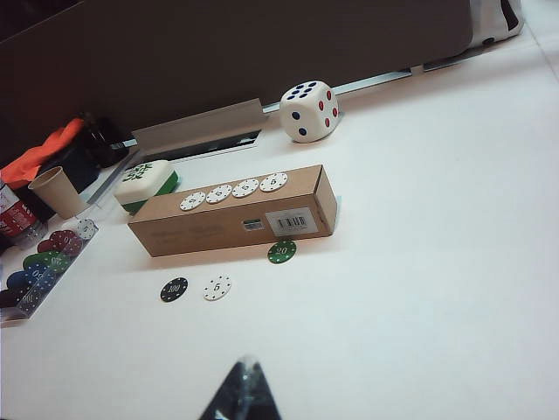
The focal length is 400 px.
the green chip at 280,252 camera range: 504 millimetres
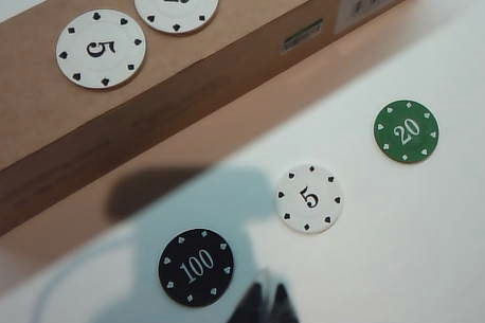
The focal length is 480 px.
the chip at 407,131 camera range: 287 millimetres
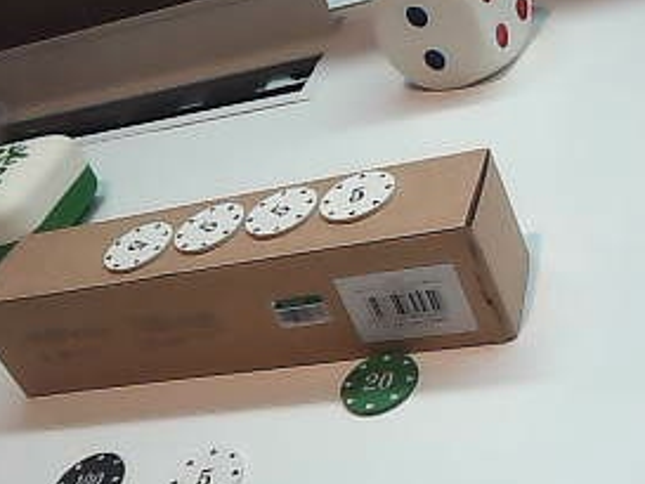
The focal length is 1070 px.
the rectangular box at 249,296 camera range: 520 millimetres
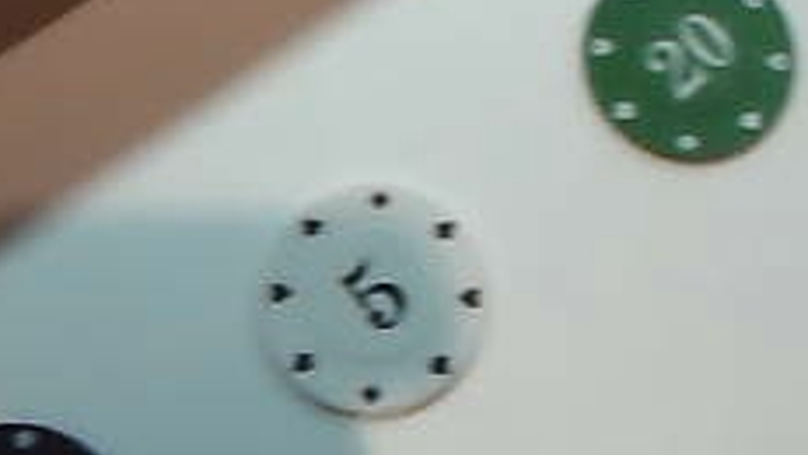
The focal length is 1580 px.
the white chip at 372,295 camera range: 269 millimetres
